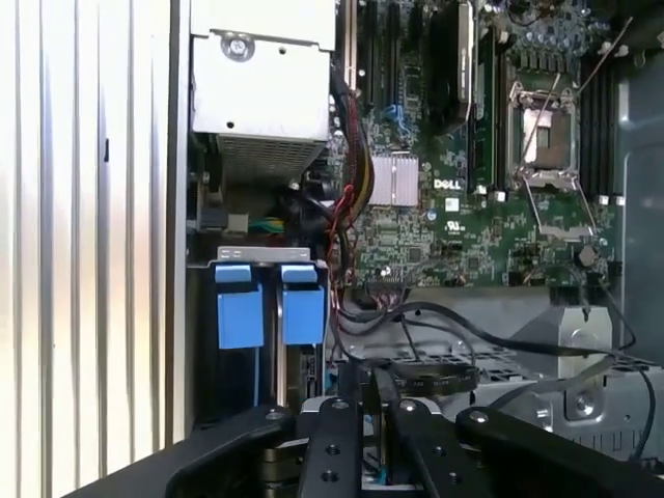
Which is at a greater distance from the camera, the grey power-supply box at (265, 84) or point (480, 280)? Point (480, 280)
Now find how far point (309, 26) is from the grey power-supply box at (265, 84). 3.6 cm
Can you tell how far point (66, 94) is from the camera? 31.8 cm
How far is point (66, 94) located from point (480, 280)? 38.1 cm
Determine whether point (309, 26) is positioned at a distance of less than 11 cm from the camera. No
Estimate the real-world distance between point (547, 135) and point (631, 258). 14.9 cm
Between point (504, 82) and point (312, 222), how far is it? 23.7 cm
